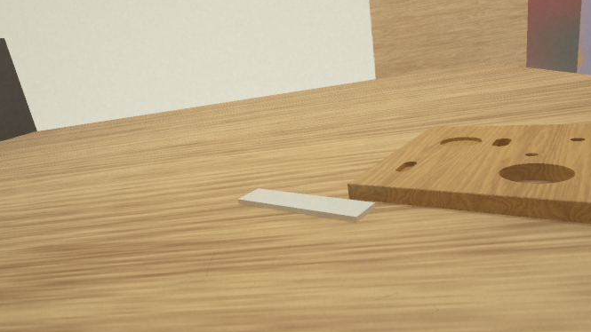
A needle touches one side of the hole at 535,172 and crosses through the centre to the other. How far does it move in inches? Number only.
1.6

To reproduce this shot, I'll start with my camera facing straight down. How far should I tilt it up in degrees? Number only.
75

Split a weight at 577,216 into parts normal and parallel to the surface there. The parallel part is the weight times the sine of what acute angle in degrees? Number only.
90

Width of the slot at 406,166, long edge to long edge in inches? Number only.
0.4

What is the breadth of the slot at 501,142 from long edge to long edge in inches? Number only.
0.5

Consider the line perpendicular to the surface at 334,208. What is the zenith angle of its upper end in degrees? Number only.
0

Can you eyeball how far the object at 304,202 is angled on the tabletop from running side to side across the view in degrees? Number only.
38

